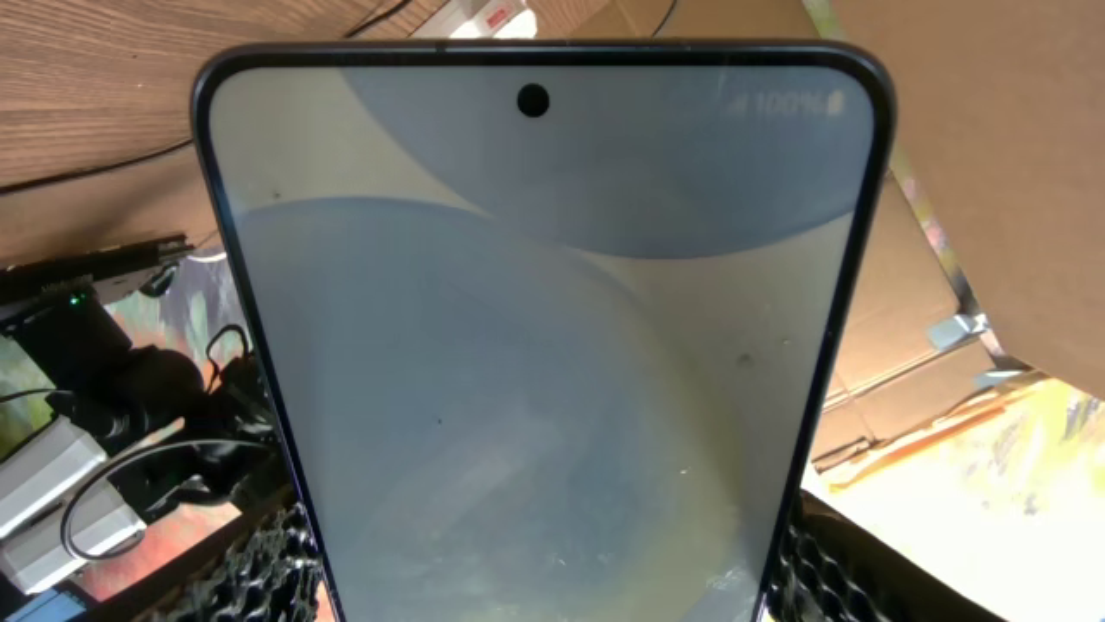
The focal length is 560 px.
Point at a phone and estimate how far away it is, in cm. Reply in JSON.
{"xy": [543, 227], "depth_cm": 6.2}
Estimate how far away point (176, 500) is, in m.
0.47
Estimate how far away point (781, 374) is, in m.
0.07
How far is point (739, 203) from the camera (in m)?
0.06
